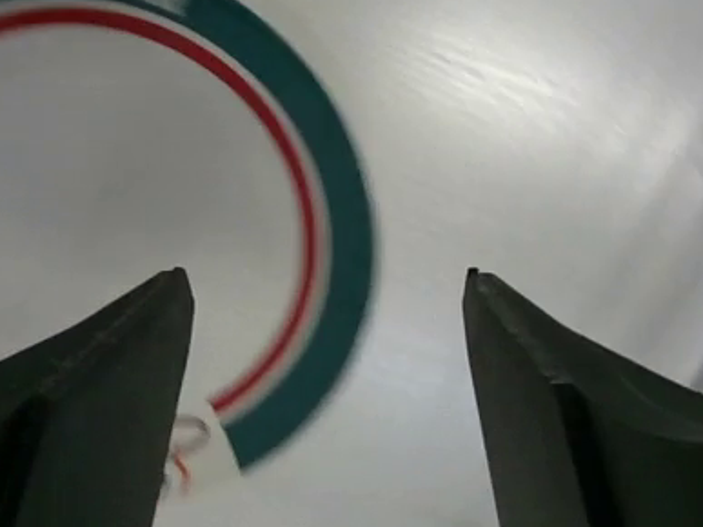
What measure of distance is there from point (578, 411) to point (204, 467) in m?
0.23

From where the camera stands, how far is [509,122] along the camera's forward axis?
241 millimetres

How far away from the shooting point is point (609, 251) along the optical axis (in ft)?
0.85

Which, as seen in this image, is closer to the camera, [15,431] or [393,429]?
[15,431]

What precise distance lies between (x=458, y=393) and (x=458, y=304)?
0.122 feet

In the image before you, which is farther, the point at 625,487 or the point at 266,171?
the point at 266,171

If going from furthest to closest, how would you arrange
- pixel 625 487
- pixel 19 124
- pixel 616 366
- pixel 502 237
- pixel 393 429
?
pixel 393 429 > pixel 502 237 > pixel 19 124 > pixel 616 366 > pixel 625 487

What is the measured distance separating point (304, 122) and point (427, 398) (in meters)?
0.12

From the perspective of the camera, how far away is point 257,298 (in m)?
0.26

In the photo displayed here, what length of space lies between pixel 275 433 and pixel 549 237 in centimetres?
12.7

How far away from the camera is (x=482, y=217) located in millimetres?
253

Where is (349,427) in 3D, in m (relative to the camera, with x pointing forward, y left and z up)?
(0.280, 0.001, -0.062)

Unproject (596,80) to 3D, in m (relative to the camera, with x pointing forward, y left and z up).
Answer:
(0.238, -0.084, 0.062)

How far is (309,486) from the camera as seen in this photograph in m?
0.29

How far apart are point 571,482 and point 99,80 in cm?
19.9

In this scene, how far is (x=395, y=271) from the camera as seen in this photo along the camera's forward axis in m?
0.26

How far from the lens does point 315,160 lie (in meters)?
0.24

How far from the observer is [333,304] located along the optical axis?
0.853 feet

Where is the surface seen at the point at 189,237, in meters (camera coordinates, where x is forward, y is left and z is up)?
(0.247, 0.056, 0.009)

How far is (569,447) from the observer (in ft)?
0.26

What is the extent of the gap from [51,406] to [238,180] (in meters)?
0.17

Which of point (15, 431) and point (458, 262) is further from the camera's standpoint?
point (458, 262)

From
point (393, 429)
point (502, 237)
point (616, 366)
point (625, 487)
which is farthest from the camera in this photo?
point (393, 429)
